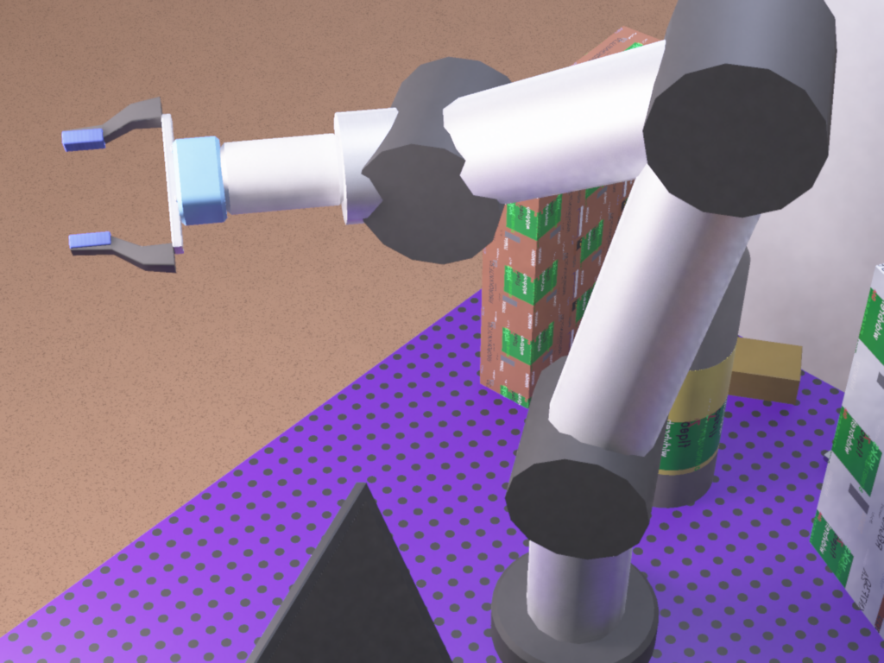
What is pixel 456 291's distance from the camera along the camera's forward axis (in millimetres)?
2632

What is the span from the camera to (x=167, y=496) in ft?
7.507

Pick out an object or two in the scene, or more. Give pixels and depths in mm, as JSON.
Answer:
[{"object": "block", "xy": [766, 370], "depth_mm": 1356}]

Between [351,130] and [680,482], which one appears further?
[680,482]

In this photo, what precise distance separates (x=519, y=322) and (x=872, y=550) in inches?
13.37

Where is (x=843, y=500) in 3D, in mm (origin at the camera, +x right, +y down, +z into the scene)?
(304, 128, 1183)

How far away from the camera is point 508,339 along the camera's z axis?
1.328m

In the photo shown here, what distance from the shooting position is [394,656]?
104.9 cm

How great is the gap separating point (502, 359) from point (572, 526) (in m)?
0.338

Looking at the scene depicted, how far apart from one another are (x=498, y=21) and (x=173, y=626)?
7.510ft

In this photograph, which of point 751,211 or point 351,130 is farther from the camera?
point 351,130

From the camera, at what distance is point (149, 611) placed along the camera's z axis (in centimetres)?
120.1

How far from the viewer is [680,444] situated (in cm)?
122.9

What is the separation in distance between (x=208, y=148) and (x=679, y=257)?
1.038 ft

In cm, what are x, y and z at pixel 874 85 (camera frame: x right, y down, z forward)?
(45.0, -25.6, 162.4)

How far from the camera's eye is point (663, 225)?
2.866ft

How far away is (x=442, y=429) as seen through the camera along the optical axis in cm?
134.6

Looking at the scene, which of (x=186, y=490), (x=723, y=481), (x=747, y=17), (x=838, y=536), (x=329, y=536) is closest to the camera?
(x=747, y=17)
